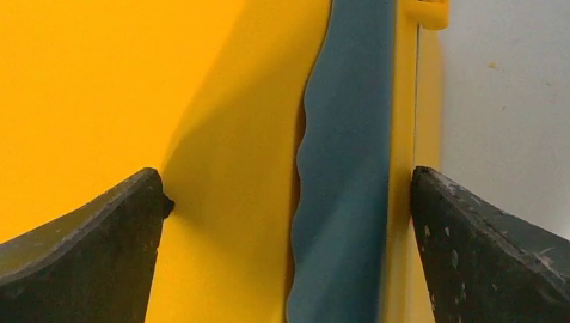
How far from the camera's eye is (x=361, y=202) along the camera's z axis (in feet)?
0.42

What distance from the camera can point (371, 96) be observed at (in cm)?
12.9

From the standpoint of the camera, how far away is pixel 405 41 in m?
0.13

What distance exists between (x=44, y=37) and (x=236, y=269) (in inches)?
4.19

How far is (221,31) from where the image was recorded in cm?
14.6

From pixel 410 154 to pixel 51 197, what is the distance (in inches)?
4.52

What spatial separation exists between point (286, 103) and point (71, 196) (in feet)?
0.26

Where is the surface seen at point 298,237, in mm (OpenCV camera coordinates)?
(3, 19, 134)

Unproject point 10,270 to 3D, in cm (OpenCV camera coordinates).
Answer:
(-4.1, 1.6, 7.8)

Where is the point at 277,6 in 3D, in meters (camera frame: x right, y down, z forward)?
(-0.002, -0.043, 0.140)

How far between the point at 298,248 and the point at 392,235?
2.4cm

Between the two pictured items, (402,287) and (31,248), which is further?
(402,287)

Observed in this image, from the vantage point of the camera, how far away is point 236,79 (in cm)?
14.3

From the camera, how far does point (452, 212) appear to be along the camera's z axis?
11.5cm

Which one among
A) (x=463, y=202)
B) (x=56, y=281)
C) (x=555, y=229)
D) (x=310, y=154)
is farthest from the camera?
(x=555, y=229)

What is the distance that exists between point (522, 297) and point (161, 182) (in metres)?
0.10

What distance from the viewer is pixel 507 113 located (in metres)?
0.26

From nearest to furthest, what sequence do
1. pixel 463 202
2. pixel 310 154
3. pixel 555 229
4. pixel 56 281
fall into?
pixel 56 281 → pixel 463 202 → pixel 310 154 → pixel 555 229

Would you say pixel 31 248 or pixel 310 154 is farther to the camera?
pixel 310 154

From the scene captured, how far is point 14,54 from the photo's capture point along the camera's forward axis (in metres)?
0.18

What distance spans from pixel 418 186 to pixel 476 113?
5.67 inches

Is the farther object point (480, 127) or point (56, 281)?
point (480, 127)

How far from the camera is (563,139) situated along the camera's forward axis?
24.9cm
